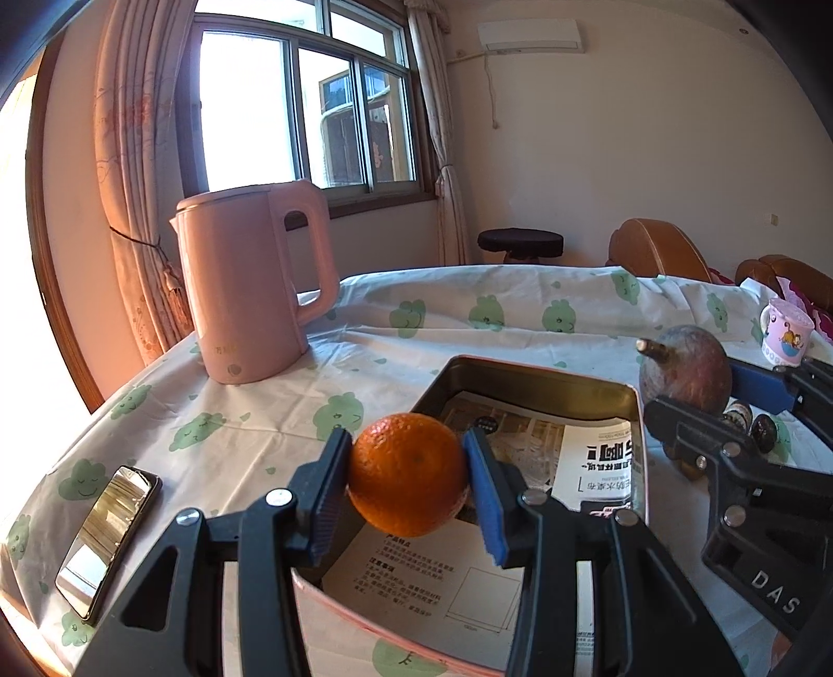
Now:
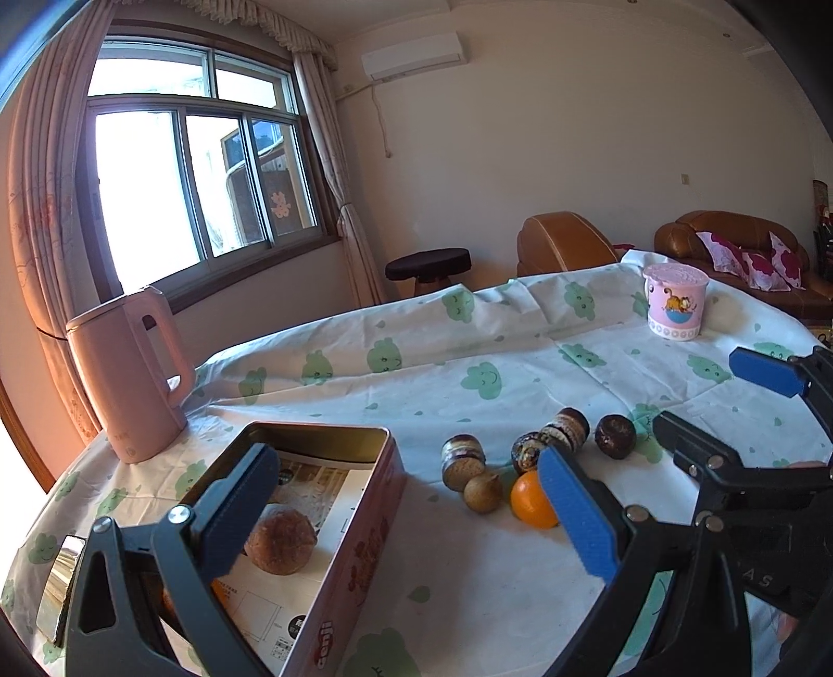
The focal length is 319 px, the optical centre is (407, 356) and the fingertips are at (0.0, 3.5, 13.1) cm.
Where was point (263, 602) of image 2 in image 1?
[499, 581]
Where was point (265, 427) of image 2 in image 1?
[473, 363]
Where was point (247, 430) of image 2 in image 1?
[451, 363]
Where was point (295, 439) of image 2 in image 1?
[506, 383]
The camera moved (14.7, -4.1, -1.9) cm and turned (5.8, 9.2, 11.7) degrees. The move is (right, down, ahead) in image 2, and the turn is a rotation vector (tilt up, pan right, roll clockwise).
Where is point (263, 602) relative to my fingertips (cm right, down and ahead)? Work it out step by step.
Match in image 1: (499, 581)
Lens distortion: too large to triangulate
Depth ~ 14.6 cm
Right of the camera ~ -9.5 cm
Down from the camera ~ 16.2 cm
From the fingertips = (right, down, depth) - fingertips = (-9.5, 16.2, 14.6) - (0.0, 3.5, 13.1) = (-9.5, 12.7, 1.5) cm
Would the fingertips close on that exact spot? no
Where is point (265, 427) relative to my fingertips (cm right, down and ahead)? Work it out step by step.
Match in image 1: (473, 363)
Lens distortion: too large to triangulate
Depth ~ 27.2 cm
Right of the camera ~ -13.3 cm
Down from the camera ~ 6.6 cm
From the fingertips = (right, down, depth) - fingertips = (-13.3, 6.6, 27.2) - (0.0, 3.5, 13.1) = (-13.3, 3.1, 14.1) cm
Would the fingertips close on that exact spot? no
